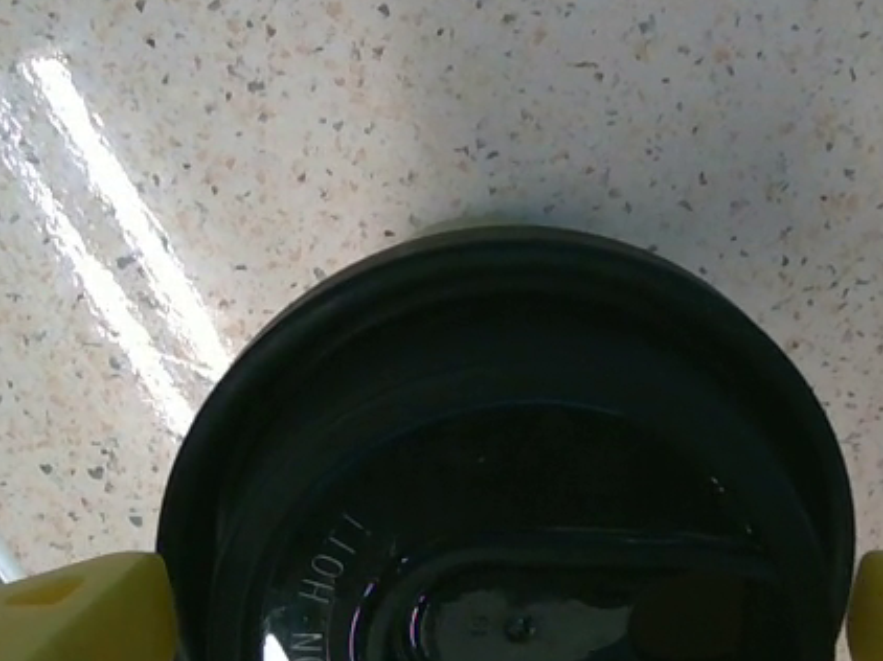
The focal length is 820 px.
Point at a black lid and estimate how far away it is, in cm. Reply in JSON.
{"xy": [509, 503], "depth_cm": 8.6}
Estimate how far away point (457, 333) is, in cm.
8.8
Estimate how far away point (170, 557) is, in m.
0.095
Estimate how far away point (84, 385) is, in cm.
20.7
